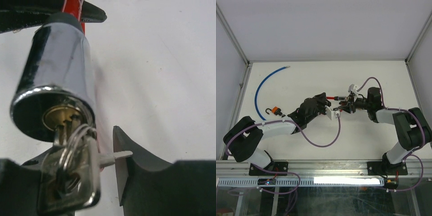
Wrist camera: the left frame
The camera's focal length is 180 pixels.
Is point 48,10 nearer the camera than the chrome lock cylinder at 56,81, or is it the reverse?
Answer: the chrome lock cylinder at 56,81
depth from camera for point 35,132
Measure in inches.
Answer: 3.1 in
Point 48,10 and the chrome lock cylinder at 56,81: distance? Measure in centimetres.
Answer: 7.9 cm
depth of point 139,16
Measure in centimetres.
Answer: 38.2 cm
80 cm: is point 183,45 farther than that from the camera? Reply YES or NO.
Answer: NO
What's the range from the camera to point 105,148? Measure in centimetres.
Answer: 23.7 cm
